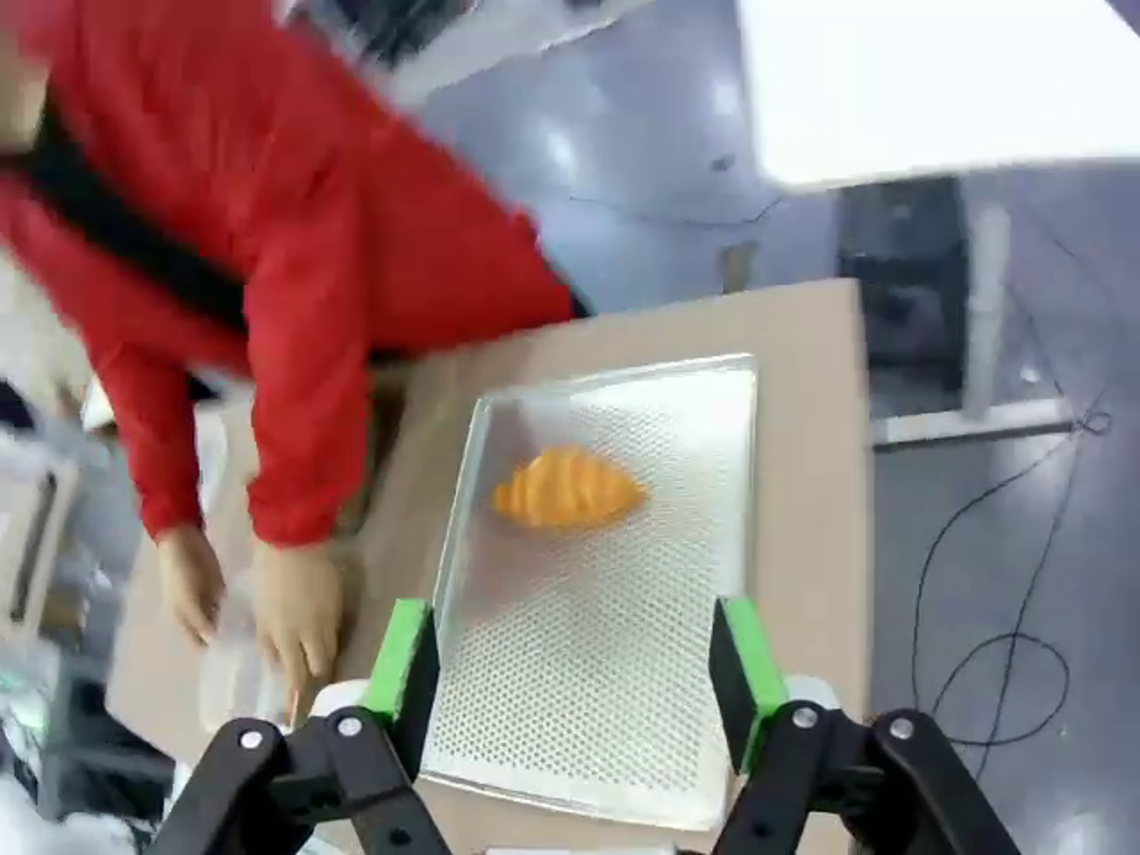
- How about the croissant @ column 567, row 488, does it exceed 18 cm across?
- no
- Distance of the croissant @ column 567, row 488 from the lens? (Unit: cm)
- 56.6 cm
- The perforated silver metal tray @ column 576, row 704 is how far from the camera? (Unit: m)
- 0.515 m
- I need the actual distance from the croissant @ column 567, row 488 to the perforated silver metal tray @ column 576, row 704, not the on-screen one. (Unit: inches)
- 7.4 in
